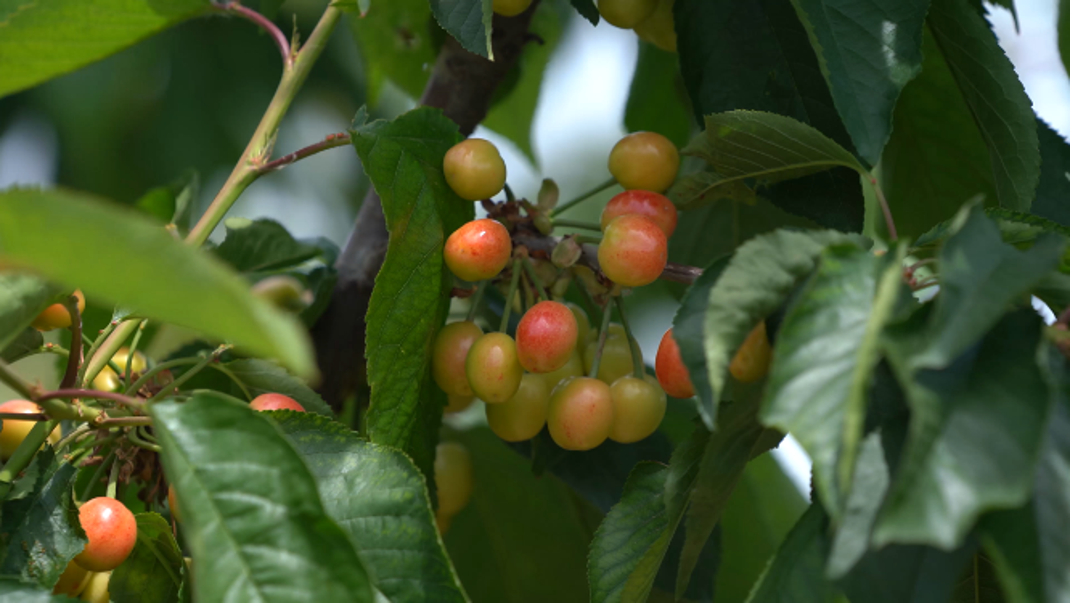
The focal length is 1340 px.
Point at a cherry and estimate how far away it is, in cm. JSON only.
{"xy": [453, 478], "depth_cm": 44.5}
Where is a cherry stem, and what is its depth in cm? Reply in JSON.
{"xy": [632, 341], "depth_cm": 38.1}
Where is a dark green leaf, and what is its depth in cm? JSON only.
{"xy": [410, 275], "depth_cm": 34.6}
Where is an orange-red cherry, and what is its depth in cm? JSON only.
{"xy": [643, 208], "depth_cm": 36.6}
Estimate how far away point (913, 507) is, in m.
0.244
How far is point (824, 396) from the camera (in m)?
0.261
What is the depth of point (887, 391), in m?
0.284
